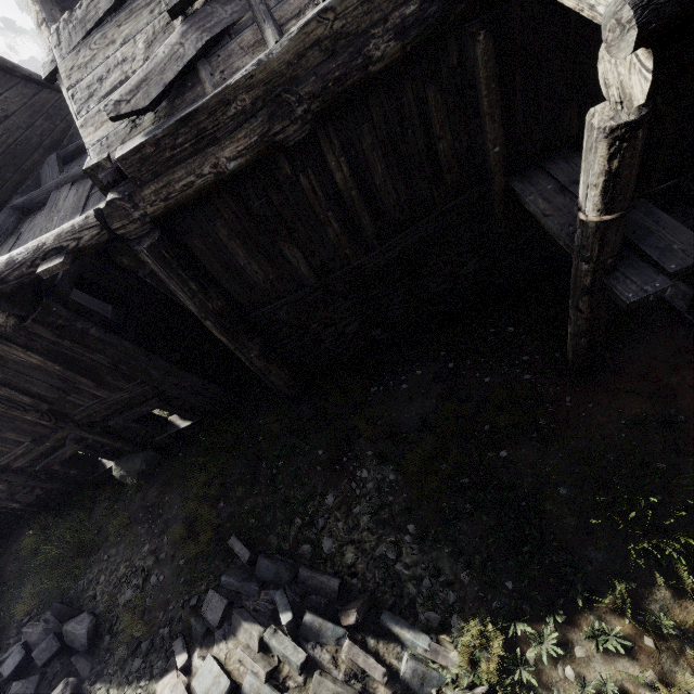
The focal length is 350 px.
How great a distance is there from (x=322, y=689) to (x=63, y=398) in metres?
6.61

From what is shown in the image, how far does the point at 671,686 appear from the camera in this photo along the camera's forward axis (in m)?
3.64

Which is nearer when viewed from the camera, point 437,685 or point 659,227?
point 659,227

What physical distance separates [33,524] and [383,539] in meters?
10.0

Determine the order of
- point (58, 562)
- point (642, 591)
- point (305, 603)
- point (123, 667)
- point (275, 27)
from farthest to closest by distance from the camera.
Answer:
point (58, 562) > point (123, 667) > point (305, 603) > point (642, 591) > point (275, 27)

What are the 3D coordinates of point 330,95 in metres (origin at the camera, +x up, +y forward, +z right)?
(2.92, 4.04, -0.20)

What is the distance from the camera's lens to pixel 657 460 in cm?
424

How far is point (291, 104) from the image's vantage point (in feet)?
13.2

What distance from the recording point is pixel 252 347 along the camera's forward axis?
6.42 metres

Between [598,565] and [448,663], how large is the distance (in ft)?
7.37

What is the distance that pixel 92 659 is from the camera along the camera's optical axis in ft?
20.5

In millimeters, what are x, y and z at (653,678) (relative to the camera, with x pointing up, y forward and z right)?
(-3539, 3707, 3273)

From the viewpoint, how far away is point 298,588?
539 centimetres

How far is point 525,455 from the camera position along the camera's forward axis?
5.39m

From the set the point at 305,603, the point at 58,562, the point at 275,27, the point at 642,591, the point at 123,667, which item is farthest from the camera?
the point at 58,562

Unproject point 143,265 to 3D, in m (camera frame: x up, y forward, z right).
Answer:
(1.25, 5.32, -3.12)

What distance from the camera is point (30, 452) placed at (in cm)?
780

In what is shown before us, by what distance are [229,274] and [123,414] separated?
4368 millimetres

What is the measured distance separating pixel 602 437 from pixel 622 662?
2606mm

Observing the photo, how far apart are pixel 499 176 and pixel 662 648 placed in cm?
614

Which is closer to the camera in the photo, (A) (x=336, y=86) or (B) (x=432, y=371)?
(A) (x=336, y=86)

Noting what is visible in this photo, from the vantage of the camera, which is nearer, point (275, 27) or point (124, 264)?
point (275, 27)

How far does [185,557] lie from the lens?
252 inches
